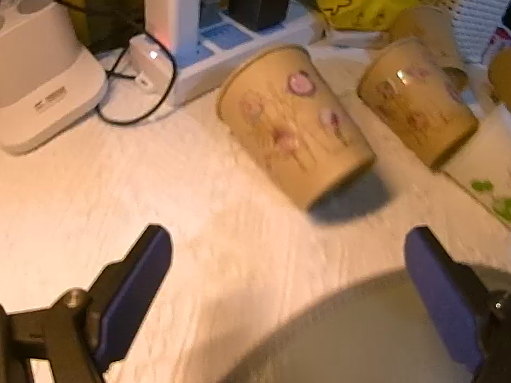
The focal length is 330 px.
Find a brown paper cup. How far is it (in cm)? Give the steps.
Pixel: (277, 103)
Opposite edges: (247, 61), (334, 190)
Apparent span = sqrt((334 - 247)^2 + (190 - 61)^2) = 156 px
True span: about 8.7 cm
Distance = focal length * true span / apparent span = 330 * 8.7 / 156 = 18.4 cm
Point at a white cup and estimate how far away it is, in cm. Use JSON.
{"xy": [500, 167], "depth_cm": 19.4}
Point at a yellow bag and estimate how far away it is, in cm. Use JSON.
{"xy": [358, 2], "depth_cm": 29.7}
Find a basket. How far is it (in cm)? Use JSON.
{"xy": [476, 2], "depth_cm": 31.0}
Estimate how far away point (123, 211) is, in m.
0.178
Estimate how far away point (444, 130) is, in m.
0.214
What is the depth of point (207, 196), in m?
0.197
